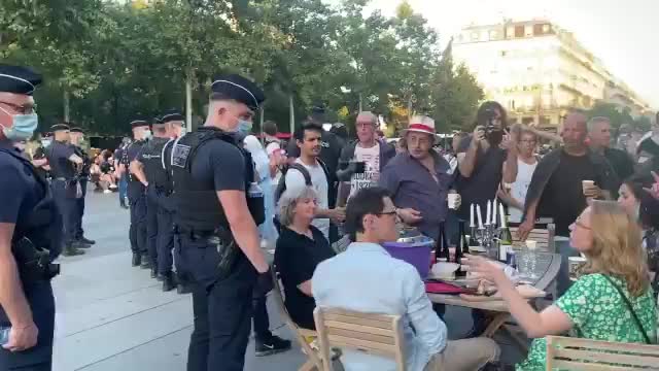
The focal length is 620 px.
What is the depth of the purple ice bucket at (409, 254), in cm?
334.4
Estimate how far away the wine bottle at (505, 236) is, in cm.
416.0
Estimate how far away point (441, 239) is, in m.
4.06
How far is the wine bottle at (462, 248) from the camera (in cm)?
421.3
